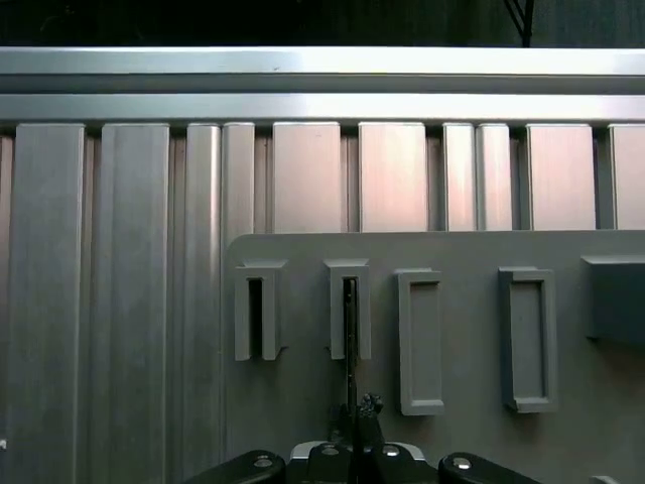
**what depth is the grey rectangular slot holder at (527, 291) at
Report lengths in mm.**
It's 167 mm away.

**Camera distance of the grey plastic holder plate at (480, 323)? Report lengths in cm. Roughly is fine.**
It's roughly 17 cm from the lens.

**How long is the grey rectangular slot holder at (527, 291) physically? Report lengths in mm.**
59 mm end to end.

